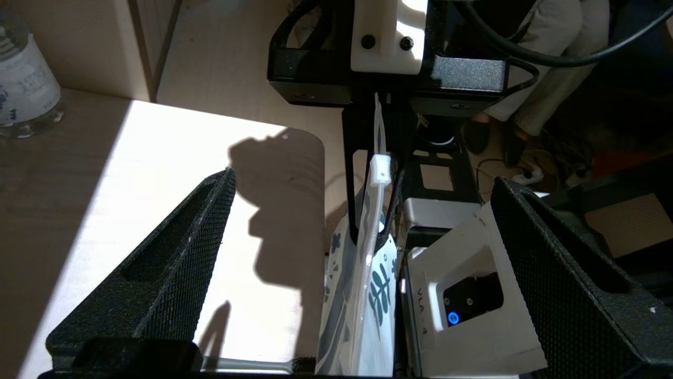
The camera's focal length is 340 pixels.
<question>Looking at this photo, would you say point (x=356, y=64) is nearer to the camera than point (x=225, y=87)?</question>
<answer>yes</answer>
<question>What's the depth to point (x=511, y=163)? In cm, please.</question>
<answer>167.7 centimeters</answer>
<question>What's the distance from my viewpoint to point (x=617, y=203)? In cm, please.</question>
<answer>26.9 centimeters</answer>
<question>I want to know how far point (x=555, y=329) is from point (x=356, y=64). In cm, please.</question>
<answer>11.8 centimeters</answer>
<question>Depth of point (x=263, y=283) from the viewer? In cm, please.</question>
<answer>29.1 centimeters</answer>
